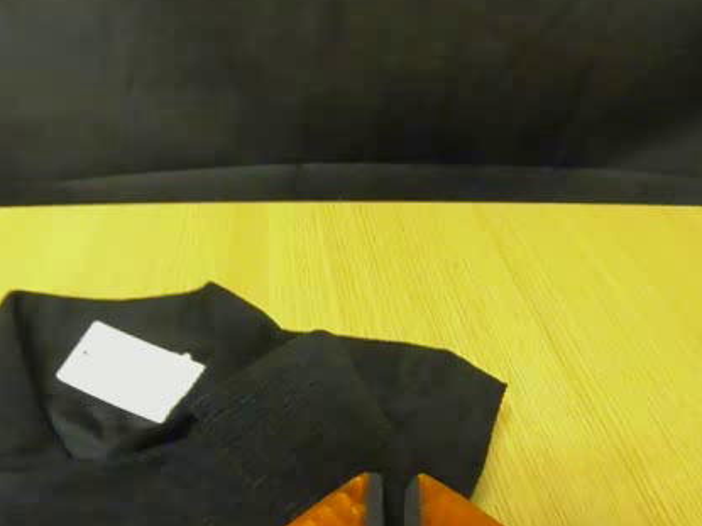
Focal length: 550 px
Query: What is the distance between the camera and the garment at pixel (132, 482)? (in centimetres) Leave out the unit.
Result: 21.0
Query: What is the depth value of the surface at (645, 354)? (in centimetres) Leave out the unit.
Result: 30.0
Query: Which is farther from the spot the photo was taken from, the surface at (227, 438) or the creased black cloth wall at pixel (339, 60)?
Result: creased black cloth wall at pixel (339, 60)
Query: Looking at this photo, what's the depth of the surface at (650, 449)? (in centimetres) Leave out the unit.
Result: 23.9
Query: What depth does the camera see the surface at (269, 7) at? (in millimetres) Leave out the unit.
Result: 406
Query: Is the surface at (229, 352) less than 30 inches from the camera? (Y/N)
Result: Y.
